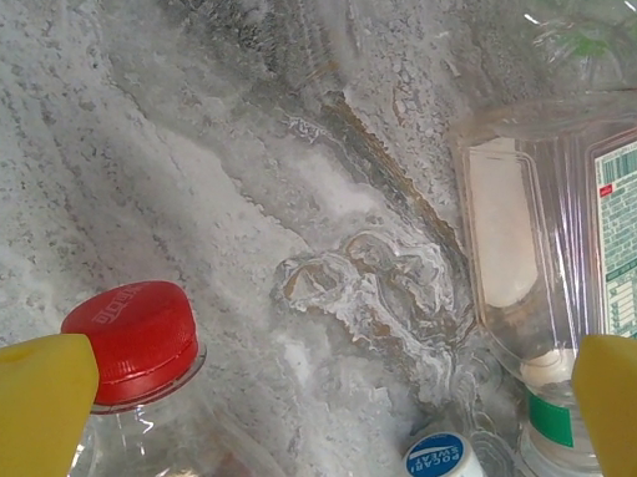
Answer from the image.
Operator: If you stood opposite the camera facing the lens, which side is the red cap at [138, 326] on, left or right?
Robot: right
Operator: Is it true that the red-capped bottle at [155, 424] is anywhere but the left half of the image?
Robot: no
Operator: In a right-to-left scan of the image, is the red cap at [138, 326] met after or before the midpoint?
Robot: after
